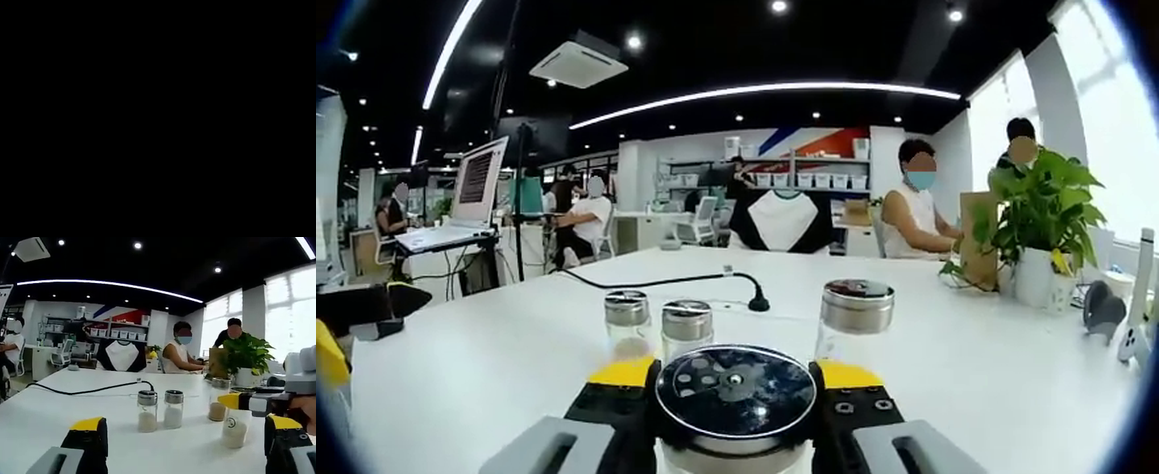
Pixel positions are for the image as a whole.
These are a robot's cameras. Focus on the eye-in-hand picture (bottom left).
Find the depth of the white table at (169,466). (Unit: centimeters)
18.0

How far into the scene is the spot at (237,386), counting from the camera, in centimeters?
81.7

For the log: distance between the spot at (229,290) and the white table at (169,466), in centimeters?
375.5

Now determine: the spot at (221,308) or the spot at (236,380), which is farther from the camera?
spot at (221,308)

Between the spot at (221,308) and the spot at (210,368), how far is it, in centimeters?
309.1

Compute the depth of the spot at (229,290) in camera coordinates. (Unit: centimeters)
299.4

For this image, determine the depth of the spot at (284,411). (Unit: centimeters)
13.5

